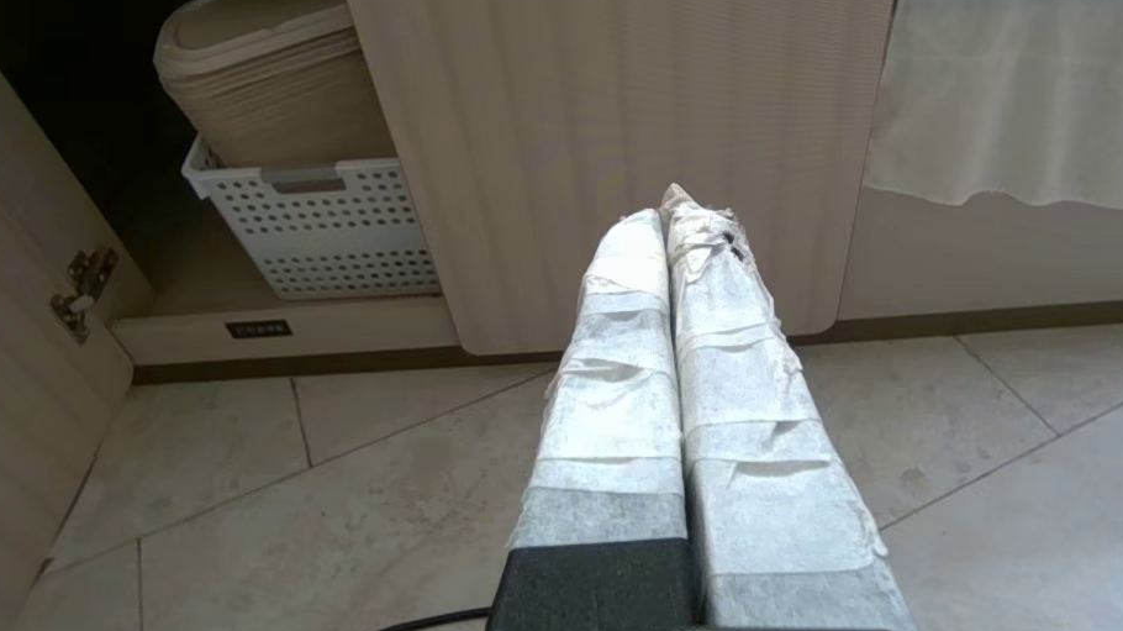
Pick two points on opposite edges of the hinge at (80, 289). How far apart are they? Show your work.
Physical span ≈ 9.1 cm
Edges: (65, 327), (96, 250)
Apparent span = √((96 − 65)² + (327 − 250)²) = 83 px
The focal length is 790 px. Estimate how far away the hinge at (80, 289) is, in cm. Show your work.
Distance from the camera = focal length × physical span ÷ apparent span = 790 × 9.1 ÷ 83 = 86.6 cm
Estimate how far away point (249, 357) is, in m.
0.926
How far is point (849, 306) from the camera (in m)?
0.845
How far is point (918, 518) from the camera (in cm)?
74.3
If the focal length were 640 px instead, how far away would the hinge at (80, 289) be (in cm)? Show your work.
Distance from the camera = focal length × physical span ÷ apparent span = 640 × 9.1 ÷ 83 = 70.2 cm
